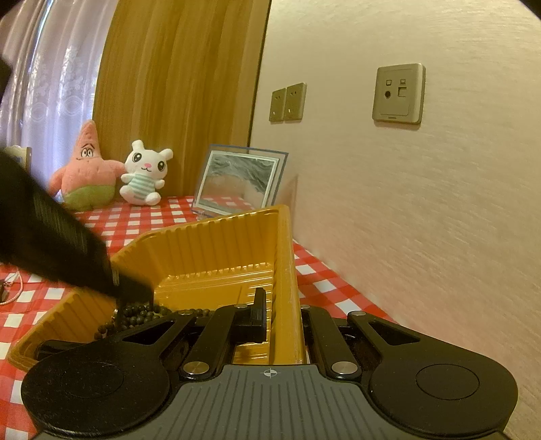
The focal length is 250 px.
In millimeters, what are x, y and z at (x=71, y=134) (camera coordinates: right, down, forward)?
(-1231, -612, 1107)

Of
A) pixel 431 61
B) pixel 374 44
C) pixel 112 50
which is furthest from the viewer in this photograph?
pixel 112 50

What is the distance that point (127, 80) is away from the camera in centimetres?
54.3

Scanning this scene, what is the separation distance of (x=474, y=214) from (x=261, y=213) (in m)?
0.24

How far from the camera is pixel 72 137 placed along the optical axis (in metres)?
1.12

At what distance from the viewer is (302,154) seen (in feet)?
1.65

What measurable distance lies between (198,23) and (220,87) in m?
0.24

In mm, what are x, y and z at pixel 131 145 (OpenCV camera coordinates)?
(-406, -257, 624)

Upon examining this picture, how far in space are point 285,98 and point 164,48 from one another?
0.42 meters

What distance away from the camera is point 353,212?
1.227 feet

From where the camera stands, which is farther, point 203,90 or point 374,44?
point 203,90

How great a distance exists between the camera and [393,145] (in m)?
0.29

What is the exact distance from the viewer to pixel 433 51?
0.20m

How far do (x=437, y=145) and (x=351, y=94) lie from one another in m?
0.18

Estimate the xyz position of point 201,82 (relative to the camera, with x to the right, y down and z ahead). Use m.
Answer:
(-0.209, -0.452, 0.639)

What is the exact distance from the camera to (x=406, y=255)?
0.922 ft

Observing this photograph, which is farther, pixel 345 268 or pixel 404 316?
pixel 345 268

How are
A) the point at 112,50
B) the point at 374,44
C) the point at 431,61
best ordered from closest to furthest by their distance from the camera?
the point at 431,61, the point at 374,44, the point at 112,50

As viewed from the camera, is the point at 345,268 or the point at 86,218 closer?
the point at 345,268

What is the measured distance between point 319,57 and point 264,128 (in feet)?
0.94

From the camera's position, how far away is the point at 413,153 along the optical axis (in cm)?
26.2

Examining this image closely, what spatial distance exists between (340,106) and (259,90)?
16.87 inches

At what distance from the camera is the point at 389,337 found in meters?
0.07
